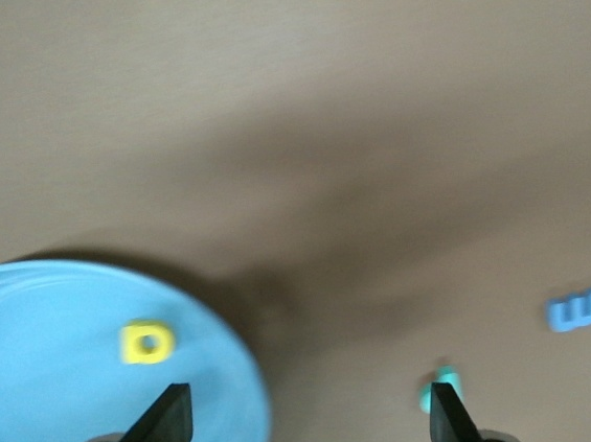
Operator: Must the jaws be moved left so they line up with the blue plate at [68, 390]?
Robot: yes
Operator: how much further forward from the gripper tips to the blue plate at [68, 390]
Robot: about 6.2 centimetres
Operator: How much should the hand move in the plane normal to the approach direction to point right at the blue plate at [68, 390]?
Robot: left by 14.4 centimetres, down by 3.0 centimetres
